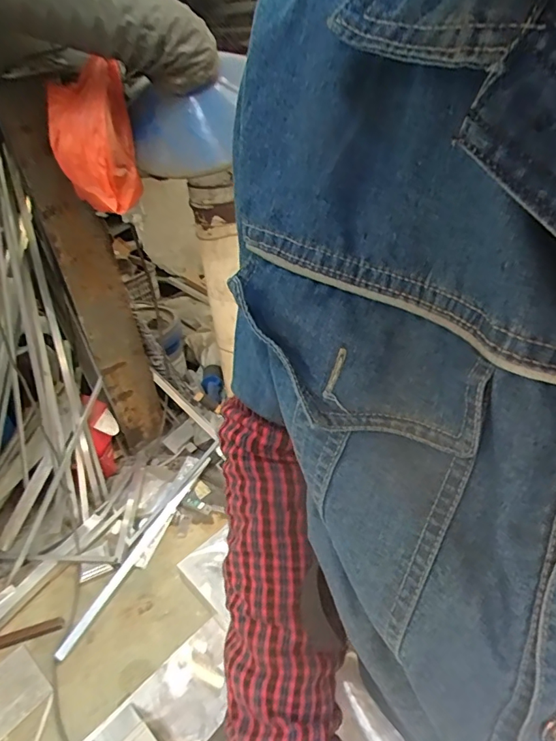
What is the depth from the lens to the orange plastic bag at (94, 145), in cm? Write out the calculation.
Edge pixels: (90, 57), (120, 215)
Physical size parallel to the image plane: about 39.5 cm
Size in pixels = sqrt((120 - 90)^2 + (215 - 57)^2) = 161 px
Focal length: about 480 px
Depth = focal length * physical size / size in pixels = 480 * 39.5 / 161 = 117.8 cm
